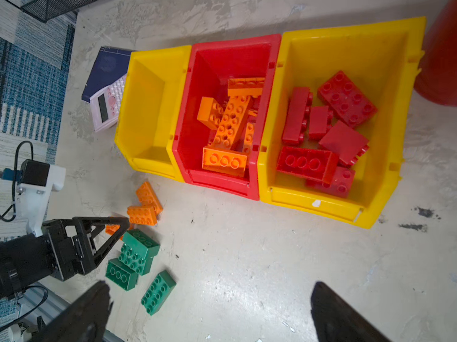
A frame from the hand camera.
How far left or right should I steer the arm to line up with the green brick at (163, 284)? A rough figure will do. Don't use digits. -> eight centimetres to the left
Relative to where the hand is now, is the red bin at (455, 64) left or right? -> right
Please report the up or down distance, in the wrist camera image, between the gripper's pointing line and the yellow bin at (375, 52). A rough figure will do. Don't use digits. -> ten centimetres up
